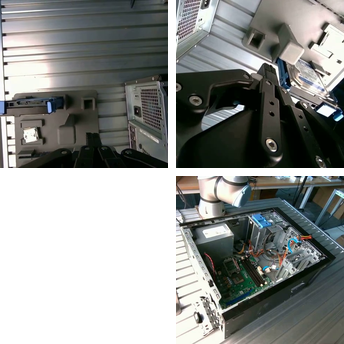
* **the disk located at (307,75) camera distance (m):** 0.292
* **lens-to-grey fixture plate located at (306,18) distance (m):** 0.314
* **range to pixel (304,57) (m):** 0.360
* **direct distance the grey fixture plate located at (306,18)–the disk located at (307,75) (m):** 0.126
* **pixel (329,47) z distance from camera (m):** 0.334
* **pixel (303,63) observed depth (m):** 0.336
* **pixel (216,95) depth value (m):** 0.100
